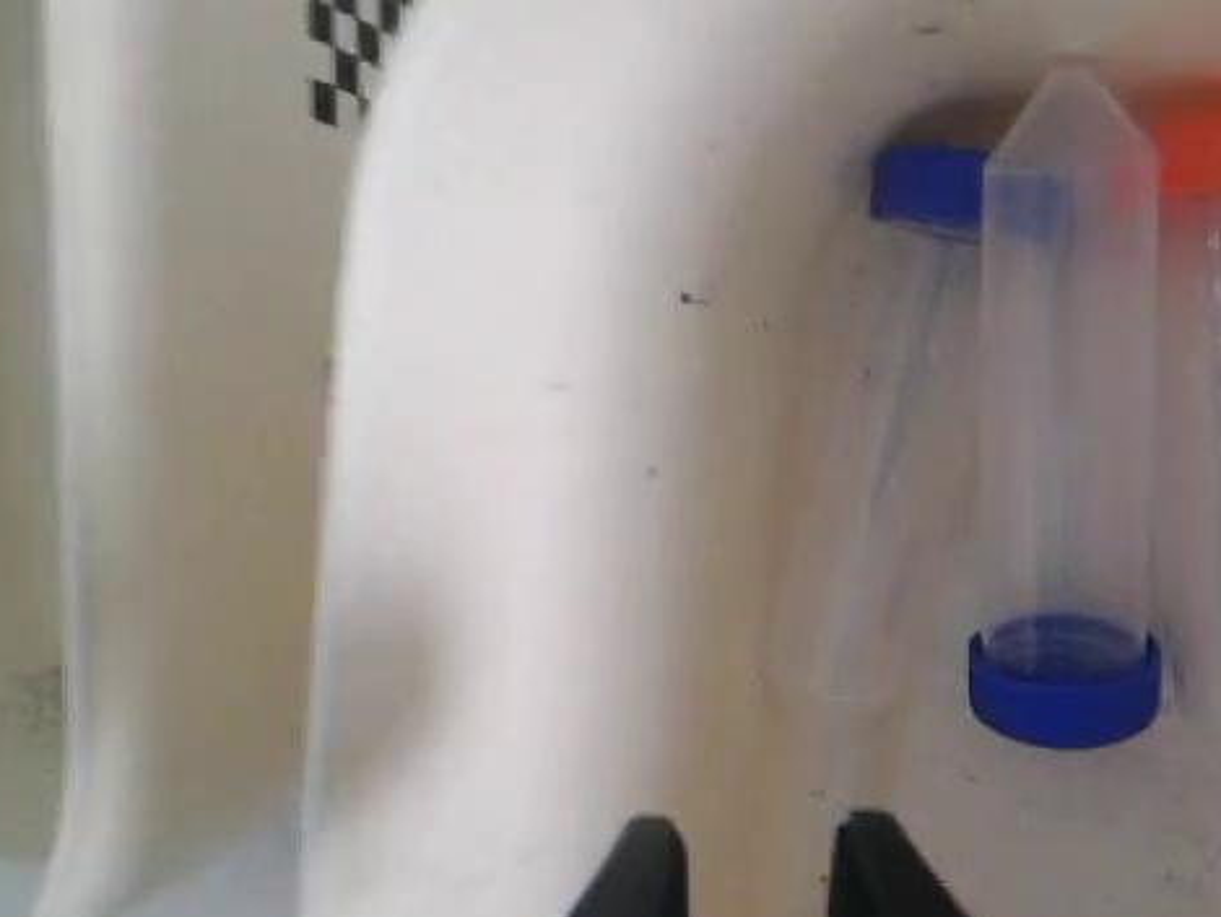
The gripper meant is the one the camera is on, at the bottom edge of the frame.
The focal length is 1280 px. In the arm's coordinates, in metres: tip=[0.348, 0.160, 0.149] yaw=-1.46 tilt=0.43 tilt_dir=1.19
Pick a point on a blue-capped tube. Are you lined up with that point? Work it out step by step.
Blue-capped tube: pixel (1066, 497)
Going straight down, the gripper lands at: (999, 656)
Offset right in the picture ~ 0.007 m
Offset up in the picture ~ 0.027 m
Picture right, in the arm's axes = (cos(yaw), sin(yaw)) = (cos(-1.46), sin(-1.46)) = (0.111, -0.994)
Picture up, in the arm's axes = (-sin(yaw), cos(yaw)) = (0.994, 0.111)
Move = offset right * picture right + offset up * picture up = 0.007 * (0.111, -0.994) + 0.027 * (0.994, 0.111) = (0.028, -0.004) m
Goal = tip + move = (0.348, 0.160) + (0.028, -0.004) = (0.376, 0.156) m
Length of the move = sqrt(0.028**2 + (-0.004)**2) = 0.028 m
Lined up (within 0.02 m)? 0.028 >= 0.02, so no
